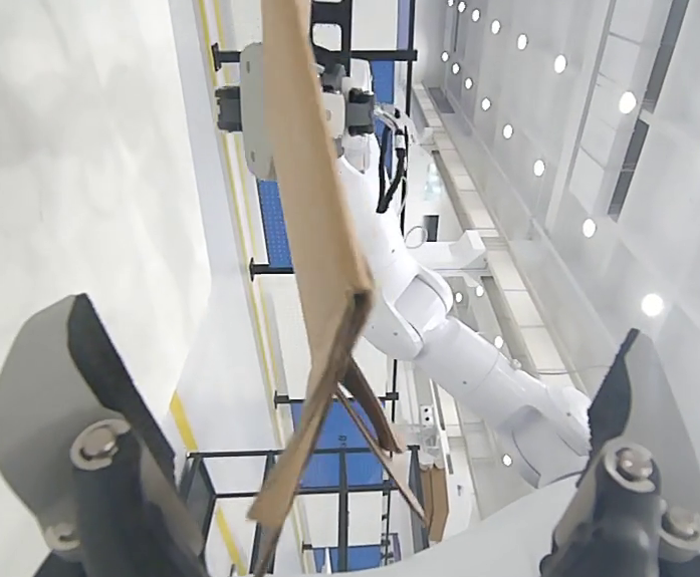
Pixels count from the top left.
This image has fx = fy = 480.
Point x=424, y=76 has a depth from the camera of 24.3 feet.
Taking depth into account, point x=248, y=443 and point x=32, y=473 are 11.4 feet apart.
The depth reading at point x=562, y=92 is 18.5 feet.
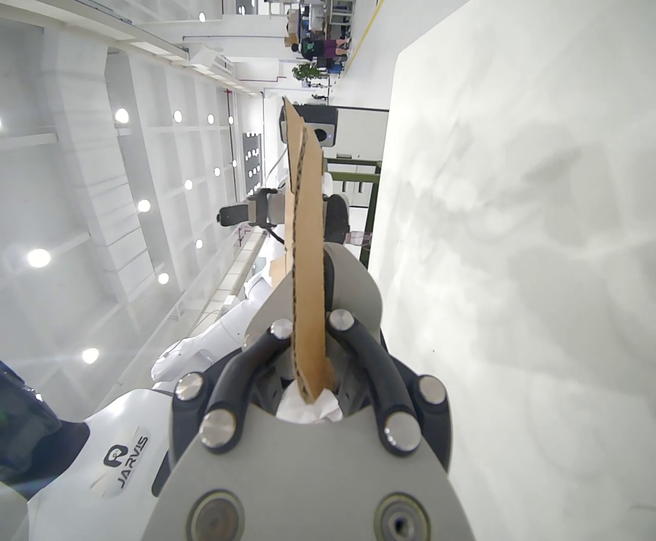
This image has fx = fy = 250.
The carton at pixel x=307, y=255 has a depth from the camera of 0.3 feet.
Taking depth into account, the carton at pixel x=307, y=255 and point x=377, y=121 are 5.9 feet apart.
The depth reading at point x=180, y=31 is 14.3 feet.
